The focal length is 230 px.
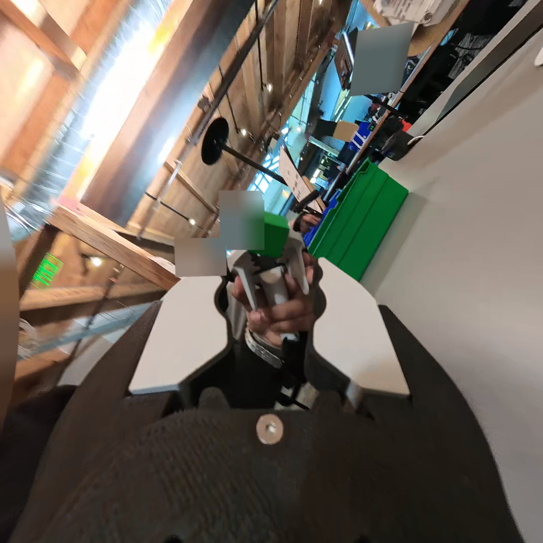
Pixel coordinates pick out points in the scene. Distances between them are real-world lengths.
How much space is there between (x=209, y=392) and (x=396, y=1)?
46.8cm

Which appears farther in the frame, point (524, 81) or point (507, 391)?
point (524, 81)

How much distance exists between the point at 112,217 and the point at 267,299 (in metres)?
2.650

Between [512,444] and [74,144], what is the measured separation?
8.352 feet

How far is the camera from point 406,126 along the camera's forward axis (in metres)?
2.015

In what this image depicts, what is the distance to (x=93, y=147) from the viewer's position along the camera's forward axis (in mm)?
2082

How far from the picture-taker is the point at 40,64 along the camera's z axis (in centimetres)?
190.6

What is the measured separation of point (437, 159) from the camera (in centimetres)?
39.6

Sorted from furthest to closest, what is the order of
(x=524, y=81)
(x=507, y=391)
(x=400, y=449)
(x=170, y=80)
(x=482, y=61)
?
(x=170, y=80)
(x=482, y=61)
(x=524, y=81)
(x=507, y=391)
(x=400, y=449)

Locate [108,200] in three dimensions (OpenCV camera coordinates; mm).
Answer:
(-1640, -719, 2295)

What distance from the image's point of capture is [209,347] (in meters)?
0.073

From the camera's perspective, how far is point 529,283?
146mm

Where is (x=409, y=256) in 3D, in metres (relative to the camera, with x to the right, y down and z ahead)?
(0.186, -0.020, 0.308)

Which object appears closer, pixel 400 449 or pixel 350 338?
pixel 400 449

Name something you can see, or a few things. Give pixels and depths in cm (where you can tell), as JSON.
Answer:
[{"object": "table", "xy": [470, 249], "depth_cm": 21.0}, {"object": "green cube", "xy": [274, 238], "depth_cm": 16.1}, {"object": "blue bin", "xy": [310, 236]}]

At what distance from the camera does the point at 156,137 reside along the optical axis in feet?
7.548

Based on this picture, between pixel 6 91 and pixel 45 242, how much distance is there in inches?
47.54

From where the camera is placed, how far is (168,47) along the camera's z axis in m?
2.322
